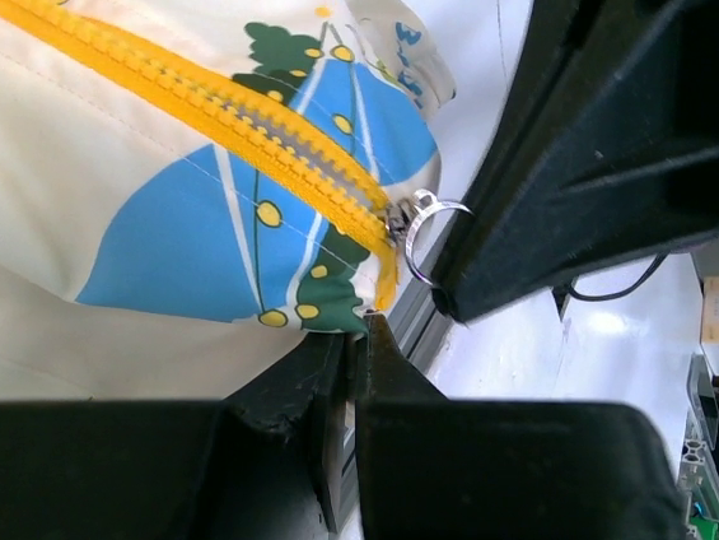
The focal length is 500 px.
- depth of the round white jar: Not visible
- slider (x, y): column 400, row 219
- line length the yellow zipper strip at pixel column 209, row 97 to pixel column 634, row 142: 104 mm
